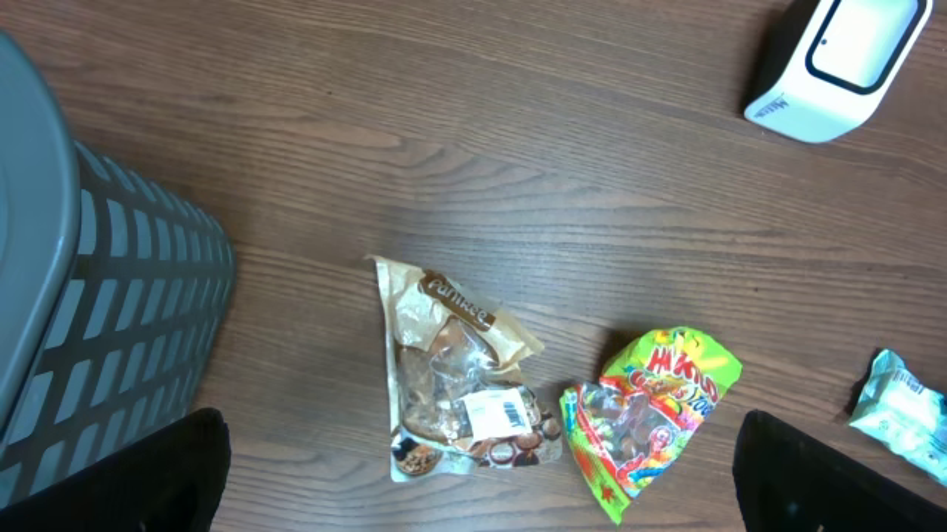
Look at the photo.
1. Is the packet at (632, 415) small enough across to fit a 0.05 meters opening?
[1] Yes
[2] No
2
2. i need the depth for the grey slatted bin
[1] 0.94 meters
[2] 1.98 meters
[3] 0.44 meters
[4] 0.21 meters
4
3. How long is the packet at (632, 415) in actual size?
[1] 0.08 meters
[2] 0.15 meters
2
4. Can you tell how far the packet at (632, 415) is from the camera?
[1] 0.23 meters
[2] 0.40 meters
[3] 0.13 meters
2
